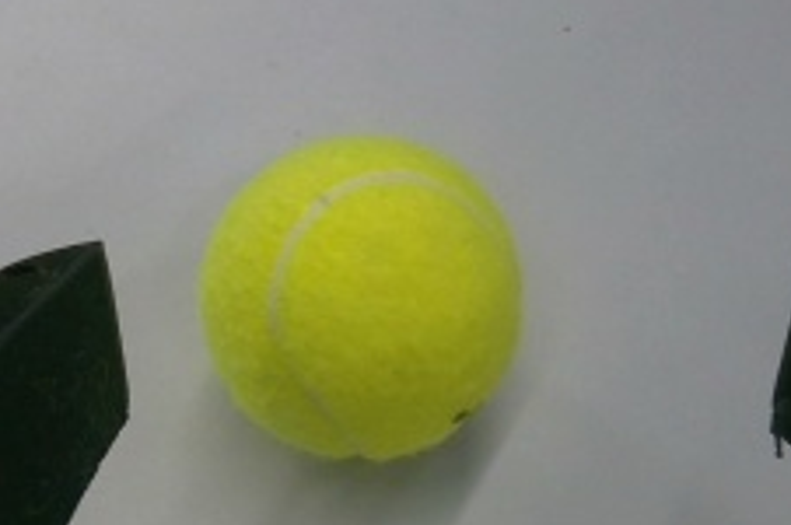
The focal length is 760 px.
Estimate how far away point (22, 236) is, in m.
0.194
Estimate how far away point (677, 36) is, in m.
0.275
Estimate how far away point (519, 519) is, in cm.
17.6
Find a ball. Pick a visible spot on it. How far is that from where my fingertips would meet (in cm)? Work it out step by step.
Where the fingertips would meet: at (435, 313), depth ≈ 10.8 cm
Ball: at (362, 299), depth ≈ 12.8 cm
Forward = object depth - fingertip depth = 12.8 - 10.8 = 2.0 cm
Right of the fingertips ≈ -1.1 cm
Down from the fingertips ≈ -0.3 cm
Distance = sqrt(forward^2 + right^2 + down^2) = sqrt(2.0^2 + (-1.1)^2 + (-0.3)^2) = 2.3 cm
